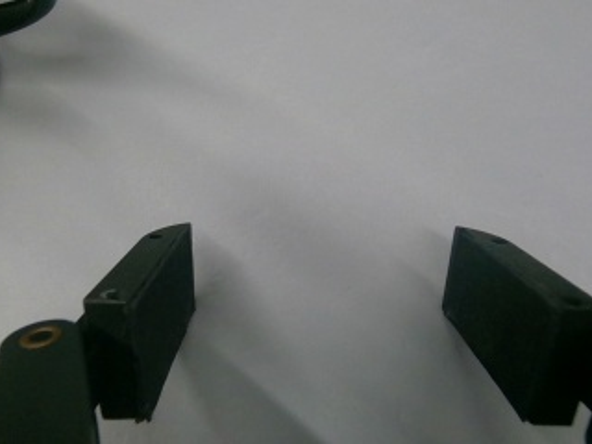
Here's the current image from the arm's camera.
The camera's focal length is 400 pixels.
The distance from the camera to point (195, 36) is 15.8 cm.
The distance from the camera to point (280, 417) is 9.1 cm.
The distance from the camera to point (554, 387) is 6.5 cm.
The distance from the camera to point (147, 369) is 6.4 cm.
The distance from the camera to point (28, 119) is 13.2 cm.
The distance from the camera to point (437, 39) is 16.5 cm.
